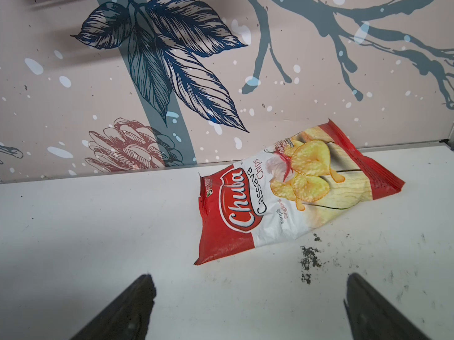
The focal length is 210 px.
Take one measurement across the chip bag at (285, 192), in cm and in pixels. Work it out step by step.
Real size: about 14.6 cm
Edge pixels: (265, 148), (304, 233)
Size in pixels = sqrt((304 - 265)^2 + (233 - 148)^2) = 94 px
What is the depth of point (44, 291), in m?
0.29
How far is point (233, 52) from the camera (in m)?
0.39
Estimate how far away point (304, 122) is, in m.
0.45
